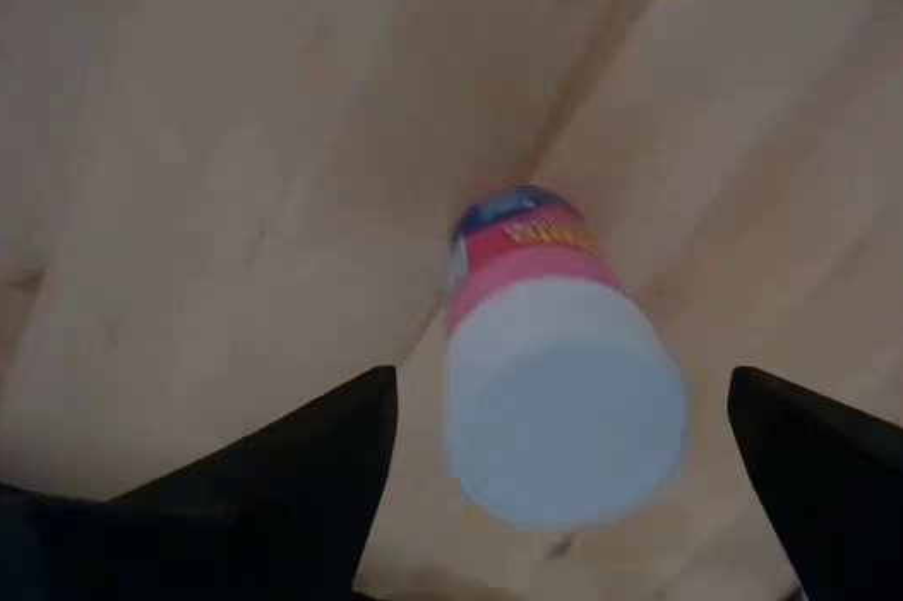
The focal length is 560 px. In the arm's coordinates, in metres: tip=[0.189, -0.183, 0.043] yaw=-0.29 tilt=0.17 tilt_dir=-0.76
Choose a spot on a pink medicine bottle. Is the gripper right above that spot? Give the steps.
Pink medicine bottle: pixel (557, 396)
Going straight down, the gripper lands at: (570, 394)
Error right in the image ≈ -0.007 m
Error up in the image ≈ 0.013 m
Image right, in the arm's axes = (cos(yaw), sin(yaw)) = (cos(-0.29), sin(-0.29)) = (0.958, -0.286)
Image up, in the arm's axes = (-sin(yaw), cos(yaw)) = (0.286, 0.958)
Move = error right · image right + error up · image up = -0.007 · (0.958, -0.286) + 0.013 · (0.286, 0.958) = (-0.003, 0.014) m
New position = tip + move = (0.189, -0.183) + (-0.003, 0.014) = (0.186, -0.169) m
Length of the move = √((-0.003)² + 0.014²) = 0.014 m
Lined up (within 0.02 m)? 0.014 < 0.02, so yes
